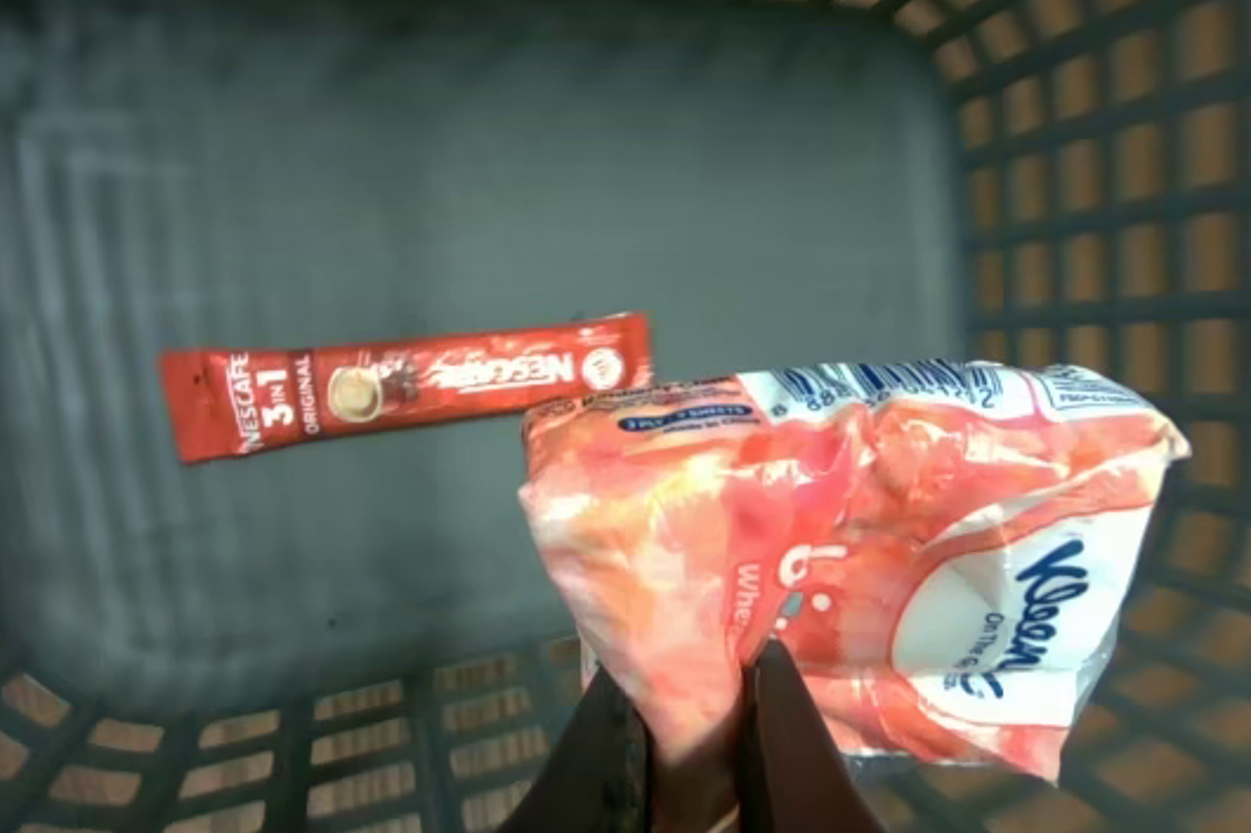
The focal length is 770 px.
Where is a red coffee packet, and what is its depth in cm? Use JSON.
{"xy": [253, 399], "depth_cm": 24.0}
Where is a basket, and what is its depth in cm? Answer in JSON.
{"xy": [1143, 166], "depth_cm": 26.9}
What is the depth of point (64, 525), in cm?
22.7
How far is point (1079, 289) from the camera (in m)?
0.298
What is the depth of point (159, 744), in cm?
21.8
